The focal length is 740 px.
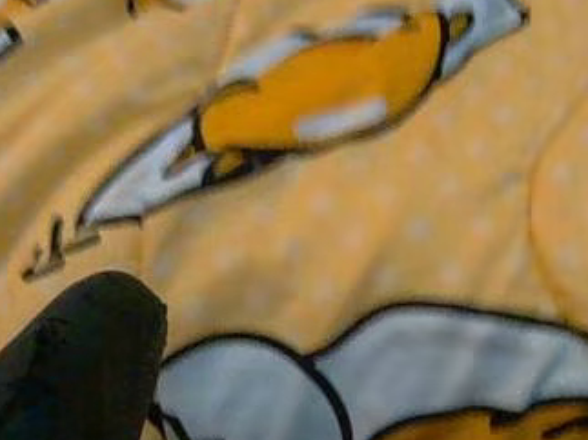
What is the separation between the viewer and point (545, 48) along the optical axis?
387mm

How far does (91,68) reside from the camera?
431 millimetres

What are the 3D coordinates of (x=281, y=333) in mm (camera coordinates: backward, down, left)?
(-328, 51, 5)

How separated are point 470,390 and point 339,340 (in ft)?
0.200

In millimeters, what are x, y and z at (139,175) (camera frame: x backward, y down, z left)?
(-366, -21, 74)

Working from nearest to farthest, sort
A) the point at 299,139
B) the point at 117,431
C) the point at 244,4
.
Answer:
1. the point at 117,431
2. the point at 299,139
3. the point at 244,4

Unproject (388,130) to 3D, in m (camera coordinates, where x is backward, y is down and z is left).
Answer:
(-0.363, -0.044, -0.047)

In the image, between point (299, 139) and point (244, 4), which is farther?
point (244, 4)

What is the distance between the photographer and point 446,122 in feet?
1.184

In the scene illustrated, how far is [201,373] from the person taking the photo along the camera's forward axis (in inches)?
13.20

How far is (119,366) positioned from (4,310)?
11.70 inches

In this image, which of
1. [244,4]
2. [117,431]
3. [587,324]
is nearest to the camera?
[117,431]

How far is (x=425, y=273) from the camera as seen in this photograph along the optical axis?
321mm

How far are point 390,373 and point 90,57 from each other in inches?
10.13

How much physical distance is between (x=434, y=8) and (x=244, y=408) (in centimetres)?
25.0

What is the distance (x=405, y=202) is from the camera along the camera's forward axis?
337 mm

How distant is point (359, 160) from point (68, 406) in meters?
0.288

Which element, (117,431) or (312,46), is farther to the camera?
(312,46)

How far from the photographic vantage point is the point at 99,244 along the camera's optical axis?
1.146ft

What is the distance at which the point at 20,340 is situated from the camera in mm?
81

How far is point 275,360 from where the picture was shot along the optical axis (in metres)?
0.328

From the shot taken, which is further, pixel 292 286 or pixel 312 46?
pixel 312 46

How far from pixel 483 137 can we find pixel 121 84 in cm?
20.0
